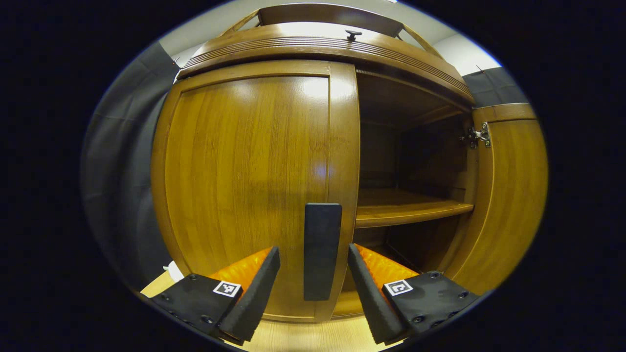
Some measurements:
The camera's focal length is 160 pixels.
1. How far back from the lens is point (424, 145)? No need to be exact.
345 millimetres
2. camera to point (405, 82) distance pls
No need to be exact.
159 millimetres
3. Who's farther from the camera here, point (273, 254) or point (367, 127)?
point (367, 127)
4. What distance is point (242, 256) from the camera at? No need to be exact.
164 millimetres
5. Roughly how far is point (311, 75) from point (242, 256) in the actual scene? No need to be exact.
267 millimetres
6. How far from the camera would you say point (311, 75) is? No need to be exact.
146 millimetres
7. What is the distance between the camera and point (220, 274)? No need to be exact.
81 millimetres
